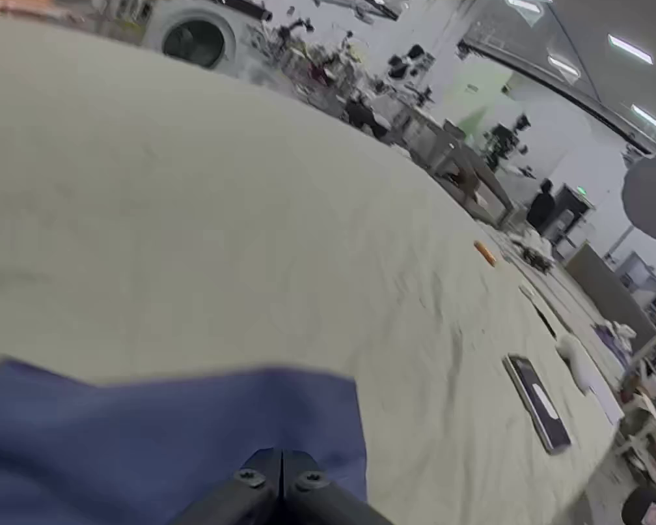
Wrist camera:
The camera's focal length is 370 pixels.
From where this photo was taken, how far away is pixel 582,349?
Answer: 66.4 centimetres
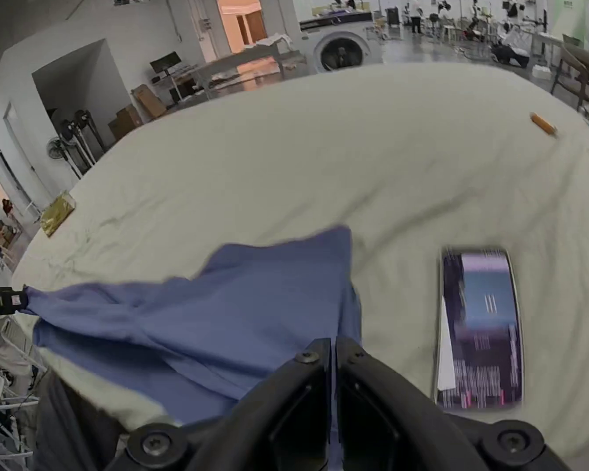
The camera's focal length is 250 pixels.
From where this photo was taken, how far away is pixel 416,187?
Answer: 28.8 centimetres
